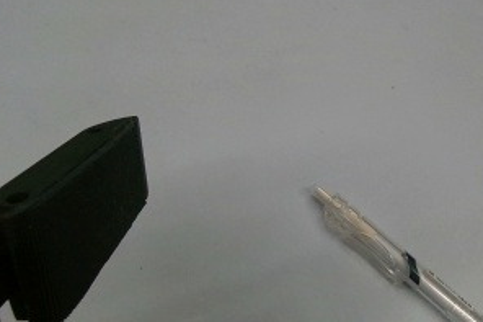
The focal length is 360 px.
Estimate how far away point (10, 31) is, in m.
0.215
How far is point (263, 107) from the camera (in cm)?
22.2
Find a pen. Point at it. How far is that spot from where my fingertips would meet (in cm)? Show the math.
Where the fingertips would meet: pixel (325, 132), depth ≈ 11.2 cm
Pen: pixel (350, 226), depth ≈ 18.0 cm
Ahead = object depth − fingertip depth = 18.0 − 11.2 = 6.8 cm
Right of the fingertips ≈ 1.9 cm
Down from the fingertips ≈ 4.9 cm
Distance = √(ahead² + right² + down²) = √(6.8² + 1.9² + 4.9²) = 8.6 cm
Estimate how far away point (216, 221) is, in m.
0.171
